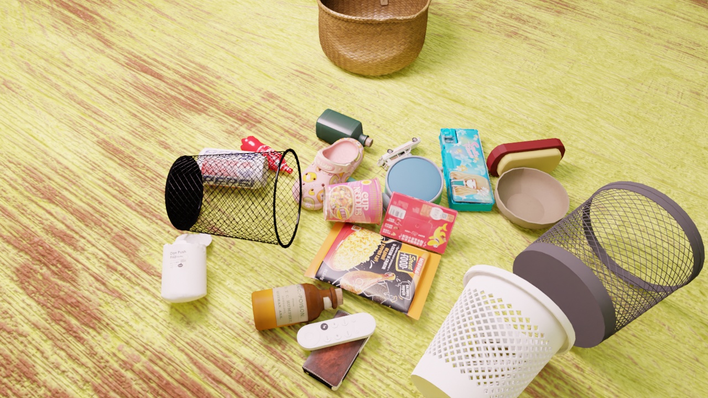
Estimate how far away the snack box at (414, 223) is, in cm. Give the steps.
Endpoints: (385, 212), (450, 233)
True size: about 13.4 cm
Size in pixels = sqrt((450 - 385)^2 + (233 - 212)^2) = 68 px
Focal length: about 510 px
Distance from the camera = focal length * true size / size in pixels = 510 * 13.4 / 68 = 100.5 cm
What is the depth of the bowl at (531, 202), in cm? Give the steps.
Endpoints: (494, 198), (569, 198)
True size: about 15.7 cm
Size in pixels = 569 - 494 = 75 px
Distance from the camera = focal length * true size / size in pixels = 510 * 15.7 / 75 = 106.8 cm
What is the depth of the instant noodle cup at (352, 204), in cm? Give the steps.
Endpoints: (323, 201), (382, 201)
True size: about 11.7 cm
Size in pixels = 382 - 323 = 59 px
Distance from the camera = focal length * true size / size in pixels = 510 * 11.7 / 59 = 101.1 cm
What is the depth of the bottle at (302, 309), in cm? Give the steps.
Endpoints: (252, 311), (342, 295)
True size: about 16.0 cm
Size in pixels = sqrt((342 - 252)^2 + (311 - 295)^2) = 91 px
Distance from the camera = focal length * true size / size in pixels = 510 * 16.0 / 91 = 89.7 cm
